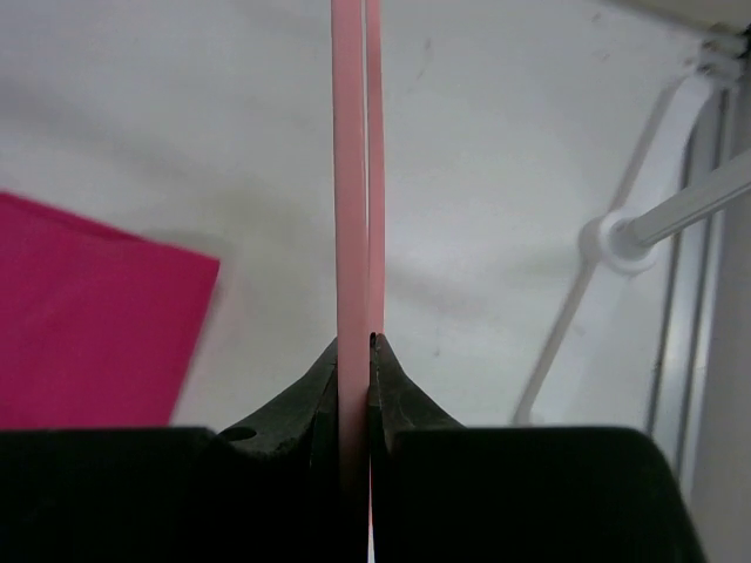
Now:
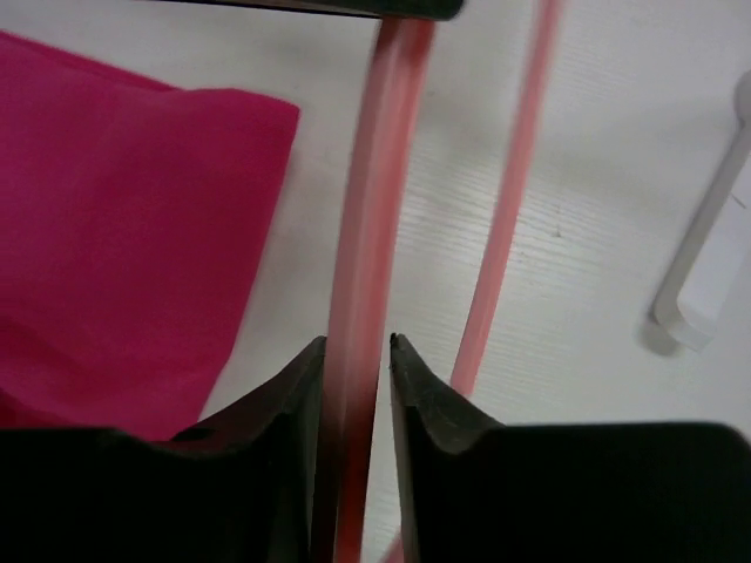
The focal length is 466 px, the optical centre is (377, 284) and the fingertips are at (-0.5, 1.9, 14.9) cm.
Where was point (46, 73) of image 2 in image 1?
[18, 223]
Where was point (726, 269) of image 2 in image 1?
[569, 384]
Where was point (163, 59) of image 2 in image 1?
[119, 209]
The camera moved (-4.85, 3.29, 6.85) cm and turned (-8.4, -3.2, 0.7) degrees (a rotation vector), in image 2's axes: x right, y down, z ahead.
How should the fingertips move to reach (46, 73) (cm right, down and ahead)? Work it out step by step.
Same point in image 1: (18, 223)
Lens distortion: small
With the camera's turn undone = (18, 223) rotated by (8.4, 3.2, -0.7) degrees = (47, 160)
Disparity in y = 160 - 73 = 87 px
Pixels from centre = 160 - 284 = -124 px
Depth = (focal length * move down - pixels from centre * move ahead) / disparity = (466 * 3.29 - (-124) * 6.85) / 87 = (1533.14 - (-849.4)) / 87 = 2382.54 / 87 = 27.4 cm
Right of the camera: about -19.8 cm
Down from the camera: about -12.7 cm
Offset = (right, down, depth) - fingertips = (-19.8, -12.7, 27.4) - (-0.5, 1.9, 14.9) = (-19.3, -14.6, 12.5) cm
If I closed now, would that point be between the fingertips? no
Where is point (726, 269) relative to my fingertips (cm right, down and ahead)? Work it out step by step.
Same point in image 1: (569, 384)
Lens distortion: small
With the camera's turn undone = (569, 384) rotated by (8.4, 3.2, -0.7) degrees = (597, 313)
Disparity in x = 597 - 726 = -129 px
Pixels from centre = 597 - 377 = 220 px
Depth = (focal length * move right - pixels from centre * move ahead) / disparity = (466 * (-4.85) - 220 * 6.85) / (-129) = (-2260.1 - 1507) / (-129) = -3767.1 / (-129) = 29.2 cm
Right of the camera: about 22.2 cm
Down from the camera: about -1.0 cm
Offset = (right, down, depth) - fingertips = (22.2, -1.0, 29.2) - (-0.5, 1.9, 14.9) = (22.7, -2.9, 14.3) cm
If I closed now, would that point be between the fingertips? no
